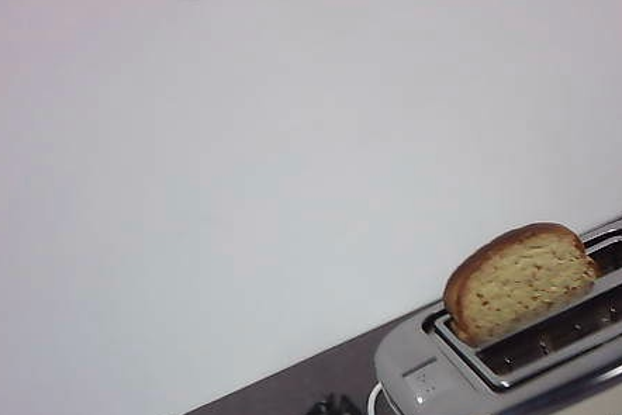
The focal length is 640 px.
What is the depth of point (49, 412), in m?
0.839
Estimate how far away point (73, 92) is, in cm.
72.8
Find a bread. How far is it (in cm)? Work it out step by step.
Position in the image: (535, 267)
Endpoints: (449, 311), (583, 245)
Size in the image = sqrt((583 - 449)**2 + (311 - 245)**2) = 149 px
Real size ~ 10.0 cm
Depth = focal length * real size / size in the image = 640 * 10.0 / 149 = 43.0 cm
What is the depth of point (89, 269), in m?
0.791
